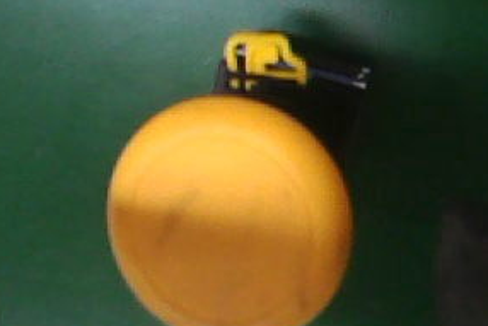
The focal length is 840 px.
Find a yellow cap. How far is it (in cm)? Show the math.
Location: (231, 227)
Endpoints: (108, 221), (350, 221)
Span in the image = 350 - 108 = 242 px
True span ≈ 3.9 cm
Depth = focal length · true span / span in the image = 840 · 3.9 / 242 = 13.5 cm
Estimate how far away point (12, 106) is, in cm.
21.3
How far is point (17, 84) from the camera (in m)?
0.212
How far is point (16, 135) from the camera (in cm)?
21.4
